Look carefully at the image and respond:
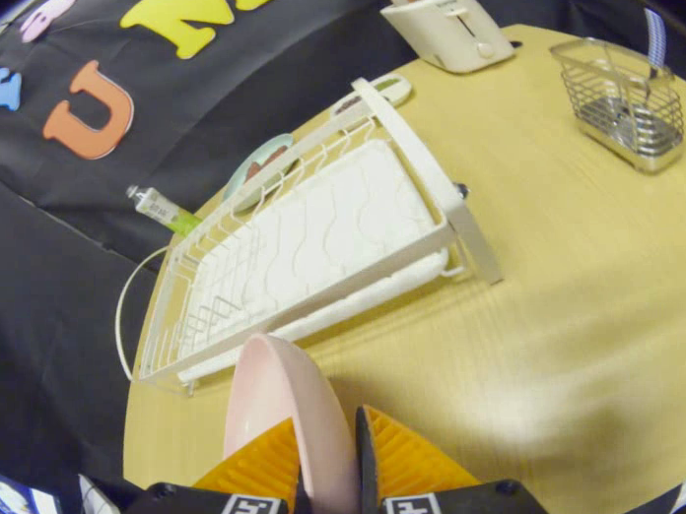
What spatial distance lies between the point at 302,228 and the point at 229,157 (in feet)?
1.718

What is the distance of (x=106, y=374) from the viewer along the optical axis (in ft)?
2.283

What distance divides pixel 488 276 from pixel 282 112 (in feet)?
2.292

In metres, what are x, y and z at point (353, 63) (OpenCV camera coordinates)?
(0.026, -0.529, 0.613)

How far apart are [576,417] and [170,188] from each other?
979mm

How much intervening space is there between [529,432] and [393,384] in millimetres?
111

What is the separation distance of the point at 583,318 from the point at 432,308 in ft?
0.383

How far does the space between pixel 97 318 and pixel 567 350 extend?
3.573 feet

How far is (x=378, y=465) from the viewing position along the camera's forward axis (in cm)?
8.8

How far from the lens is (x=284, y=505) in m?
0.058

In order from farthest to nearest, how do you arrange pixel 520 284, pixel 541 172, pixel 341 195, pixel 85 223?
pixel 85 223
pixel 341 195
pixel 541 172
pixel 520 284

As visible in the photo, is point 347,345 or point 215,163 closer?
point 347,345

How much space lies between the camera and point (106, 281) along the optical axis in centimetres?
82.2

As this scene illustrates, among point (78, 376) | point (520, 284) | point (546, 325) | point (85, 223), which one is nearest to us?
point (546, 325)

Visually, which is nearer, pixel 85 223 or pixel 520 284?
pixel 520 284

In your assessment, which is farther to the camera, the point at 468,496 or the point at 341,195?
the point at 341,195

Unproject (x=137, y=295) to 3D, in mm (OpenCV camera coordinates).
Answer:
(-690, 132, 898)

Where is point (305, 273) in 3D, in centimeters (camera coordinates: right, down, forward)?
(-4.1, 2.0, 33.8)

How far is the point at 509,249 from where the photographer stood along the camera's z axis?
217 mm

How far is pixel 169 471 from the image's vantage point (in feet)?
1.065

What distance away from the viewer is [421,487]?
0.234ft

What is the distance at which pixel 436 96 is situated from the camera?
0.412m

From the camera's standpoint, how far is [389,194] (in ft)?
1.061
